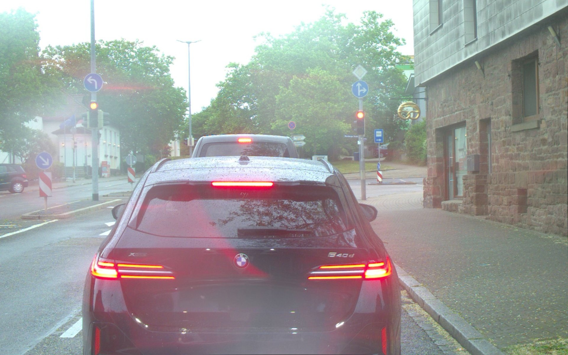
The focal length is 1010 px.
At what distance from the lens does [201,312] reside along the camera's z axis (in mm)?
5263

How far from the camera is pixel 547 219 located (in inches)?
676

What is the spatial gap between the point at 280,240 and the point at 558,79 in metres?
12.4

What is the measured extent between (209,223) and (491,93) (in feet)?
54.5

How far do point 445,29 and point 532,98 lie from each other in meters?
5.56

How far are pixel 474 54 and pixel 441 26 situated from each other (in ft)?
12.3

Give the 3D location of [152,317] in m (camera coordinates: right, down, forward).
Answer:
(-0.67, 0.74, 5.25)

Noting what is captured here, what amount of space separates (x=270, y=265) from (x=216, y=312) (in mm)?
375

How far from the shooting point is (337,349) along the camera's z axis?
530 cm

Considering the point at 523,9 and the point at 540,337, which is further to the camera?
the point at 523,9

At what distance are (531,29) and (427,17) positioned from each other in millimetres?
9294

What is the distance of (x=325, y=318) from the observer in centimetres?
530

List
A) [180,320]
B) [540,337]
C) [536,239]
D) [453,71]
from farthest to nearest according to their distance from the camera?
[453,71], [536,239], [540,337], [180,320]

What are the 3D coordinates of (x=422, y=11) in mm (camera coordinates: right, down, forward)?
(3750, -4311, 27091)

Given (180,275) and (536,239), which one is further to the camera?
(536,239)

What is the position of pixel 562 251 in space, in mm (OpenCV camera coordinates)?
(3944, 1075, 14241)

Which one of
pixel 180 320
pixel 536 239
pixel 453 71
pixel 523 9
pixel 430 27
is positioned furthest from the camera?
pixel 430 27

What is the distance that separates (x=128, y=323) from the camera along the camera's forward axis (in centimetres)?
528

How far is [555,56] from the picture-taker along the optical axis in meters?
16.9

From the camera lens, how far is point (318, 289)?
5.31 meters

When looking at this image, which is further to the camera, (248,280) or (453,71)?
(453,71)

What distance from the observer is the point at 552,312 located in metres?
9.17

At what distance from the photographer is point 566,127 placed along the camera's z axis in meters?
16.4
